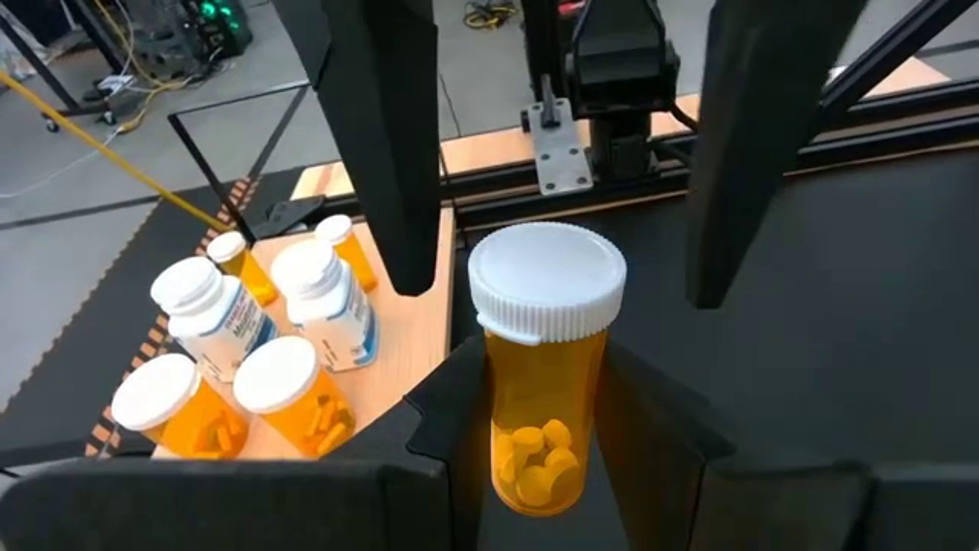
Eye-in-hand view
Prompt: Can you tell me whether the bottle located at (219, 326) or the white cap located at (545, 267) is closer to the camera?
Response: the white cap

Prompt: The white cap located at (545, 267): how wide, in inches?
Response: 1.0 in

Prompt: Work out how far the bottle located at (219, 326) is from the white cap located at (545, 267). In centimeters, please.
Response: 29.8 cm

